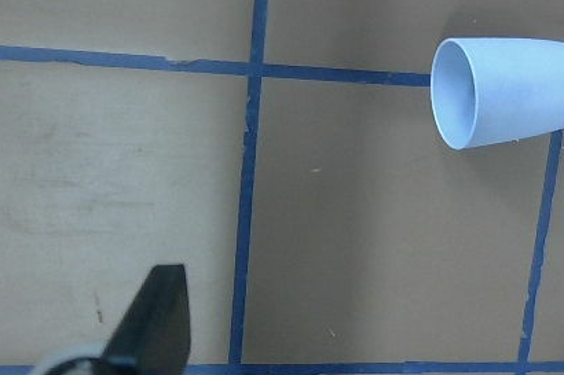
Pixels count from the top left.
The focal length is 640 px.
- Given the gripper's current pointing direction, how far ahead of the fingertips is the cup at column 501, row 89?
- about 26.3 centimetres
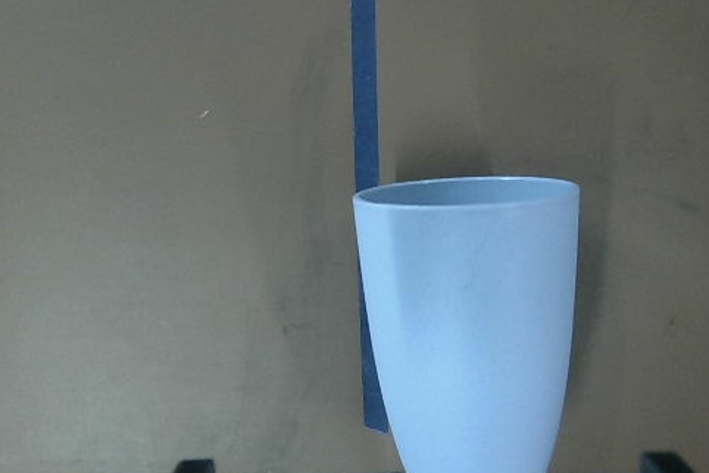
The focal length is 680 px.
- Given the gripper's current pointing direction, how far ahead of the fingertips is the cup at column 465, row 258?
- about 5.2 centimetres
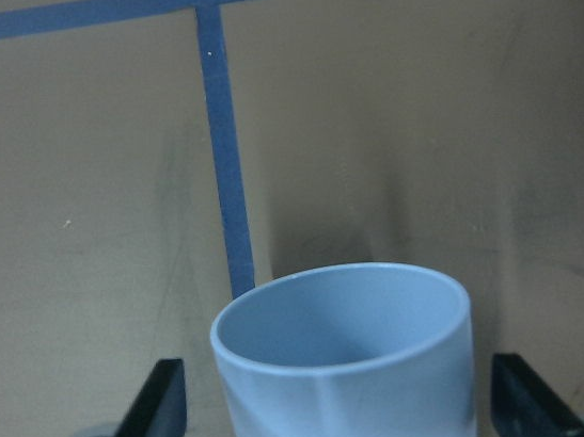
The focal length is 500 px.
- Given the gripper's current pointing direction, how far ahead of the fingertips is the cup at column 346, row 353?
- about 2.1 centimetres
